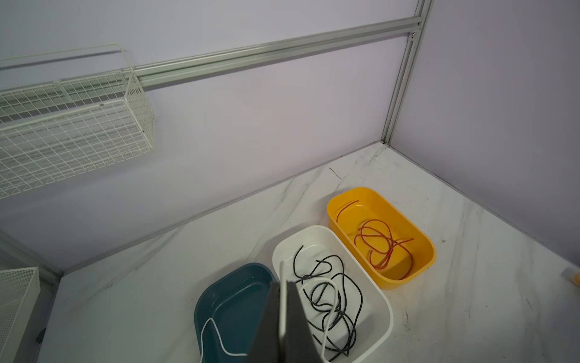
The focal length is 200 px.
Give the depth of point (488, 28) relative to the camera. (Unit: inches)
Close to 20.3 inches.
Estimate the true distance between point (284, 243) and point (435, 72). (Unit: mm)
roughly 691 millimeters
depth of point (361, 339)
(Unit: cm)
I'd say 39.1 centimeters.
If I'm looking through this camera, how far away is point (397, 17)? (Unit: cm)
Somewhere near 60.4 centimeters.
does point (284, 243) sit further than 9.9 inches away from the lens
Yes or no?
Yes
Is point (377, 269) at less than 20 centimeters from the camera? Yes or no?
No
